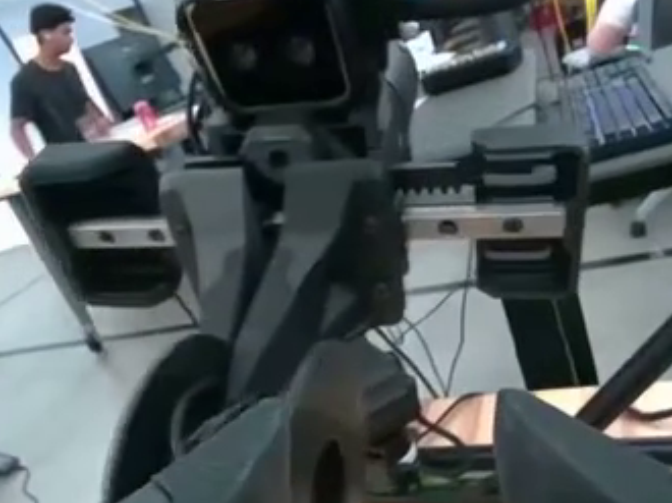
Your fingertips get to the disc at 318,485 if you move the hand two centimetres to the left, three centimetres down and two centimetres forward.
